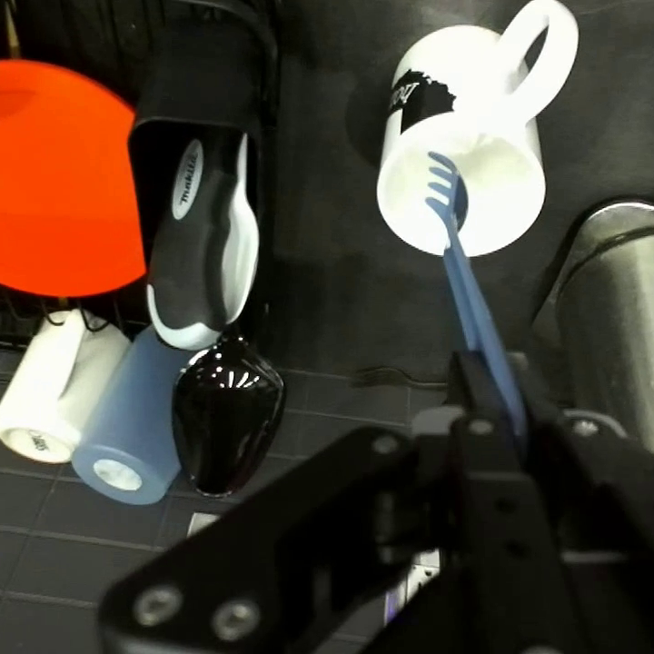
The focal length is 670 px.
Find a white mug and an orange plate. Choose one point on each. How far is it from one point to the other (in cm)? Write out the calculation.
White mug: pixel (470, 96), depth: about 33.5 cm
Orange plate: pixel (14, 175), depth: about 40.8 cm
Offset in the image plane: about 27.0 cm
Depth offset = 40.8 - 33.5 = 7.3 cm
Straight-line distance = sqrt(offset in the image plane^2 + depth offset^2) = sqrt(27.0^2 + 7.3^2) = 28.0 cm
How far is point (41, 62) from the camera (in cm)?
39.7
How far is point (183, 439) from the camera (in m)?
0.324
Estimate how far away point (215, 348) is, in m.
0.340
